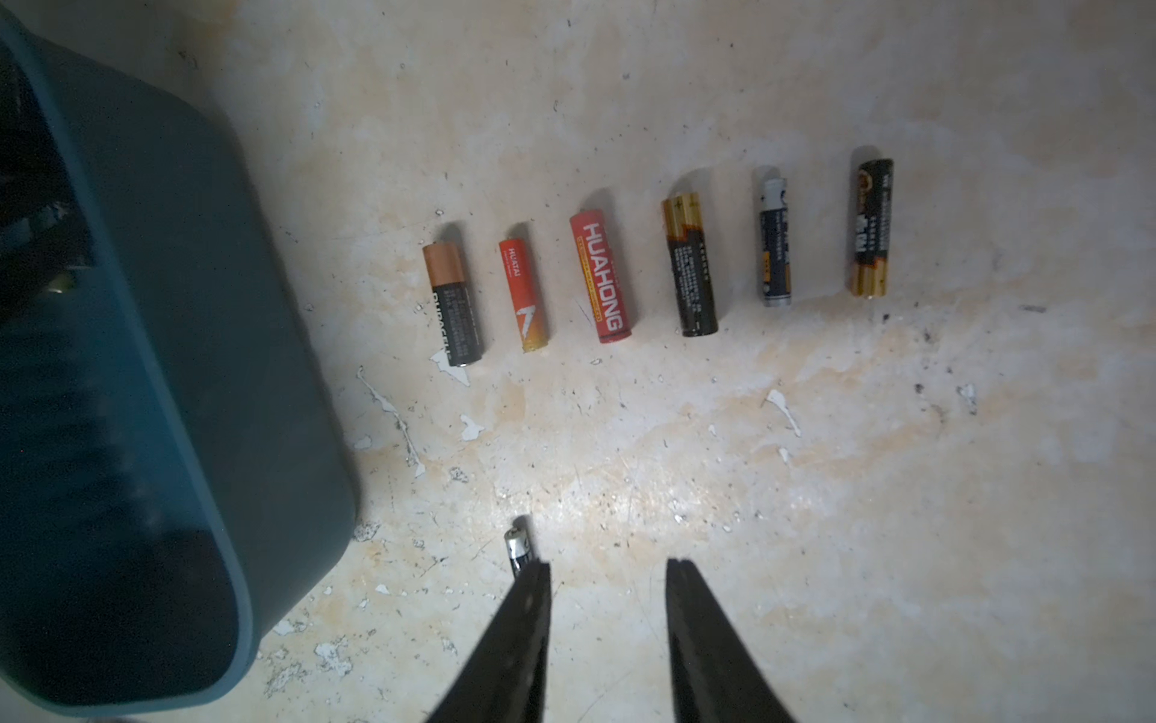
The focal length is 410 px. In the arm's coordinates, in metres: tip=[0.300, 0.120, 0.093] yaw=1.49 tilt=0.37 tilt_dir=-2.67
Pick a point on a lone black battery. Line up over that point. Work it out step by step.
Lone black battery: pixel (518, 547)
Where the gripper would land: (639, 452)
Gap right in the picture ≈ -0.053 m
Gap up in the picture ≈ -0.043 m
Picture right, in the arm's axes = (cos(yaw), sin(yaw)) = (cos(1.49), sin(1.49)) = (0.081, 0.997)
Picture up, in the arm's axes = (-sin(yaw), cos(yaw)) = (-0.997, 0.081)
Move = gap right × picture right + gap up × picture up = -0.053 × (0.081, 0.997) + (-0.043) × (-0.997, 0.081) = (0.039, -0.056) m
New position = tip + move = (0.300, 0.120) + (0.039, -0.056) = (0.339, 0.064) m
Length of the move = √(0.039² + (-0.056)²) = 0.068 m
Lined up before the move (within 0.02 m)? 0.068 ≥ 0.02, so no
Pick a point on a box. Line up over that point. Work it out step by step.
Box: pixel (126, 375)
Where the gripper would land: (639, 452)
Gap right in the picture ≈ -0.276 m
Gap up in the picture ≈ 0.021 m
Picture right, in the arm's axes = (cos(yaw), sin(yaw)) = (cos(1.49), sin(1.49)) = (0.081, 0.997)
Picture up, in the arm's axes = (-sin(yaw), cos(yaw)) = (-0.997, 0.081)
Move = gap right × picture right + gap up × picture up = -0.276 × (0.081, 0.997) + 0.021 × (-0.997, 0.081) = (-0.043, -0.273) m
New position = tip + move = (0.300, 0.120) + (-0.043, -0.273) = (0.257, -0.153) m
Length of the move = √((-0.043)² + (-0.273)²) = 0.276 m
Lined up before the move (within 0.02 m)? 0.276 ≥ 0.02, so no
